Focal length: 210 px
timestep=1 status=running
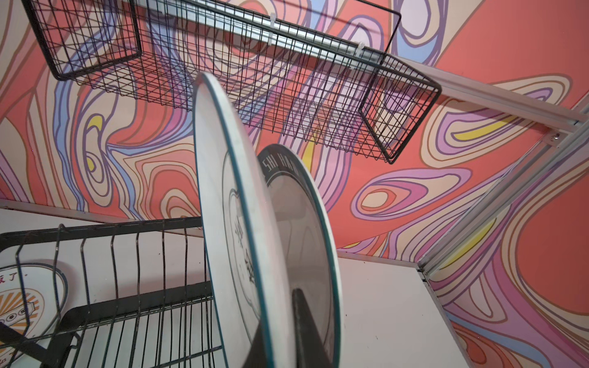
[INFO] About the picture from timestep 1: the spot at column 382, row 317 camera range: 483mm
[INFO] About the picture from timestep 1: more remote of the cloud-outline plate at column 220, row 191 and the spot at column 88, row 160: The spot at column 88, row 160
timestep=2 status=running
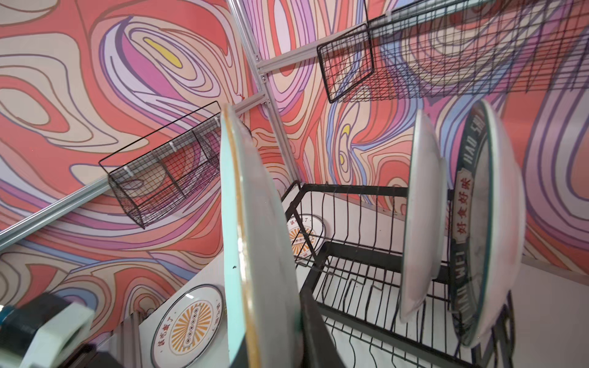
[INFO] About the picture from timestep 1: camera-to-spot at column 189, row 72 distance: 369mm
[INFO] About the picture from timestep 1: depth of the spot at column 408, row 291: 553mm
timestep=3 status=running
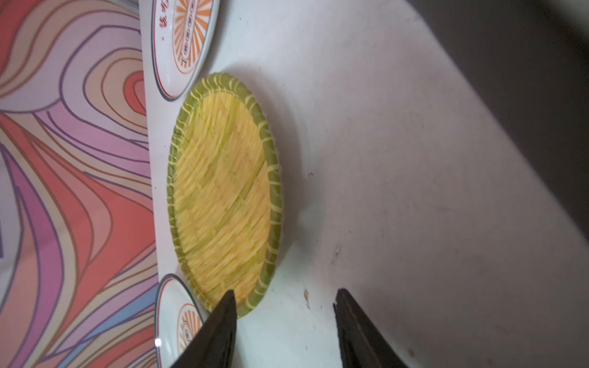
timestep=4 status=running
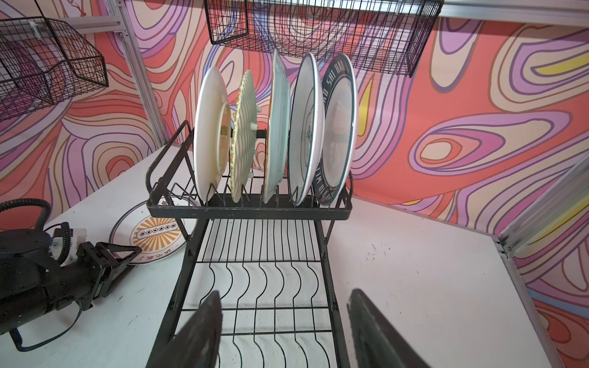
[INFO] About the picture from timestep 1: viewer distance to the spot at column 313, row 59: 356mm
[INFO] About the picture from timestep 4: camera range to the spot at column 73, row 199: 629mm
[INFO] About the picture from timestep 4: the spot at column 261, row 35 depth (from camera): 531mm
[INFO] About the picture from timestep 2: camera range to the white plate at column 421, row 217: 144mm
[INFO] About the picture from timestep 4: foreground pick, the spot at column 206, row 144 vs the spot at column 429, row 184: The spot at column 206, row 144
